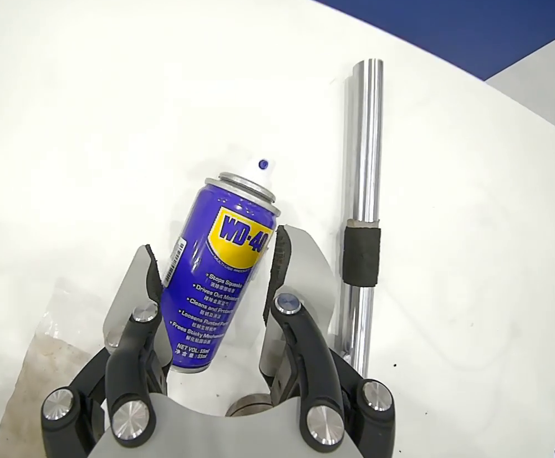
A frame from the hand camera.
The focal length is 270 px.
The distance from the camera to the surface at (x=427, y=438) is 17 cm.
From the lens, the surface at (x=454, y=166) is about 17 cm away.
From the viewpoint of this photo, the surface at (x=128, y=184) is 15 cm away.
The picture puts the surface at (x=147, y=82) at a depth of 15 cm.
